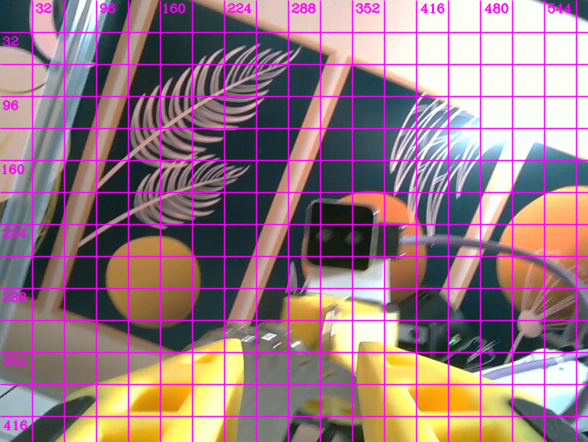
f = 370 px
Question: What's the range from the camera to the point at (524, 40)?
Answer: About 63.3 centimetres

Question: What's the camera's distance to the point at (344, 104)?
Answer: About 65.1 centimetres

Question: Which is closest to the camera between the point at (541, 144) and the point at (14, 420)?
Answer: The point at (14, 420)

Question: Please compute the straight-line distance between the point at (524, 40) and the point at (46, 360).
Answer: About 105.1 centimetres

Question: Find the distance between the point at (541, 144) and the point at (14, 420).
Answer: About 97.6 centimetres

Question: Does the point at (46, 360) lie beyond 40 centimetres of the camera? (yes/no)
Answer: Yes

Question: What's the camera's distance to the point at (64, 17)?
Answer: About 60.6 centimetres

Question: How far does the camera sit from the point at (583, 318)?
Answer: About 67.1 centimetres

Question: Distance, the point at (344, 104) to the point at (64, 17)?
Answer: About 48.4 centimetres

